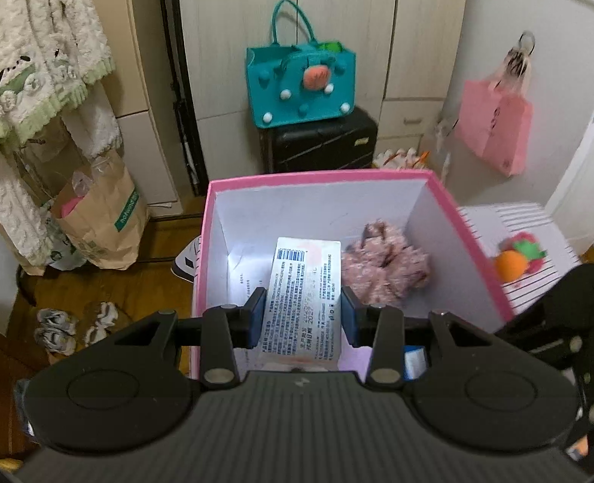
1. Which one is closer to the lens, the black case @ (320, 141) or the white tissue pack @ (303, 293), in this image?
white tissue pack
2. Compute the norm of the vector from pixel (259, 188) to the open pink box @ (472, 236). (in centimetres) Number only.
18
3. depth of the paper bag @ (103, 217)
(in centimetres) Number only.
74
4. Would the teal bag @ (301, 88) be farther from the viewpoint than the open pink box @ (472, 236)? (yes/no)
yes
